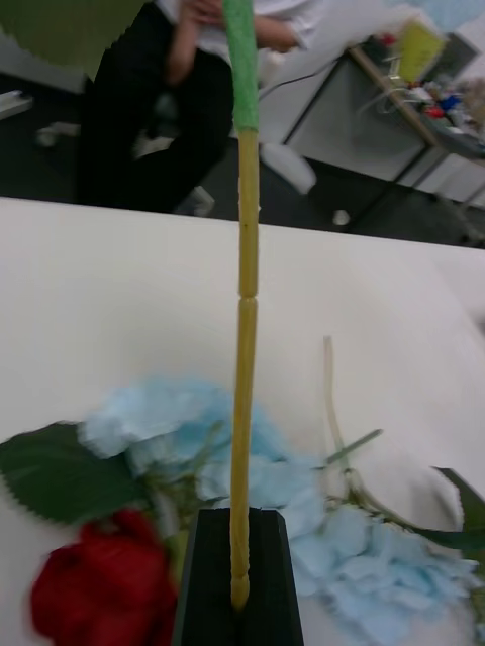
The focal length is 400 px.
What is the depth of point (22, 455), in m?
0.236
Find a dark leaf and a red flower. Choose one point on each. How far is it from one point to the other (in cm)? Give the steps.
Dark leaf: at (51, 471), depth ≈ 22.9 cm
Red flower: at (123, 586), depth ≈ 17.9 cm
Difference in the image plane ≈ 6.6 cm
Depth difference = 22.9 − 17.9 = 5.0 cm
Straight-line distance = √(difference in the image plane² + depth difference²) = √(6.6² + 5.0²) = 8.3 cm
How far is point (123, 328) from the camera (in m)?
0.345
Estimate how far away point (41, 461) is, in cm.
23.3
